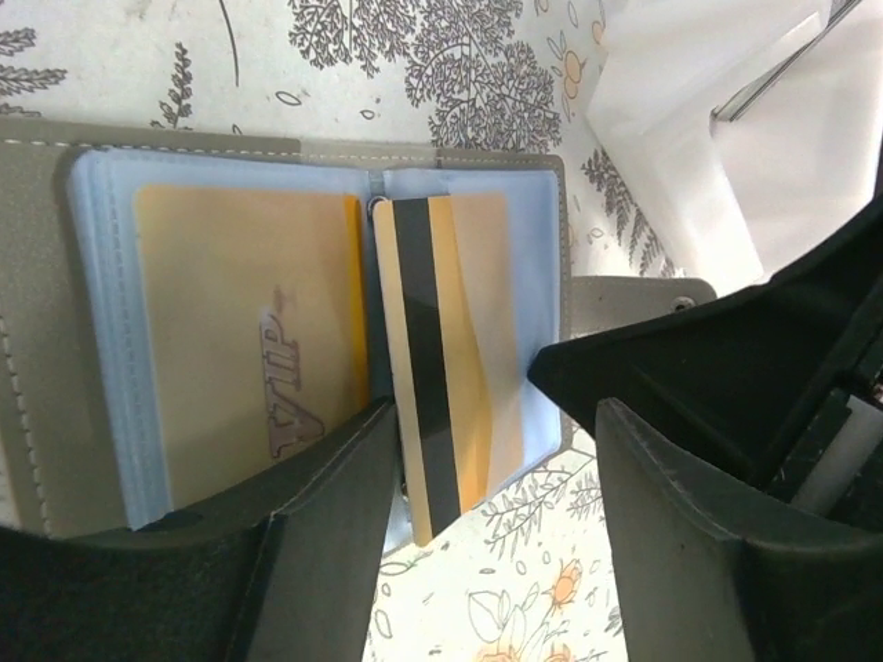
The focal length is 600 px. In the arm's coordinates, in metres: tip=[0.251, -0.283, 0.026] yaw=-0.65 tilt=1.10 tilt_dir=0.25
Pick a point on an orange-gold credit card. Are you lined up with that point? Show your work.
Orange-gold credit card: pixel (250, 254)
Going straight down, the gripper lands at: (459, 404)
Gap right in the picture ≈ -0.058 m
Gap up in the picture ≈ 0.037 m
Picture right, in the arm's axes = (cos(yaw), sin(yaw)) = (cos(-0.65), sin(-0.65)) = (0.796, -0.605)
Picture up, in the arm's axes = (-sin(yaw), cos(yaw)) = (0.605, 0.796)
Move = gap right * picture right + gap up * picture up = -0.058 * (0.796, -0.605) + 0.037 * (0.605, 0.796) = (-0.024, 0.065) m
New position = tip + move = (0.251, -0.283) + (-0.024, 0.065) = (0.227, -0.218) m
Length of the move = sqrt((-0.024)^2 + 0.065^2) = 0.069 m
Lined up (within 0.02 m)? 0.069 >= 0.02, so no
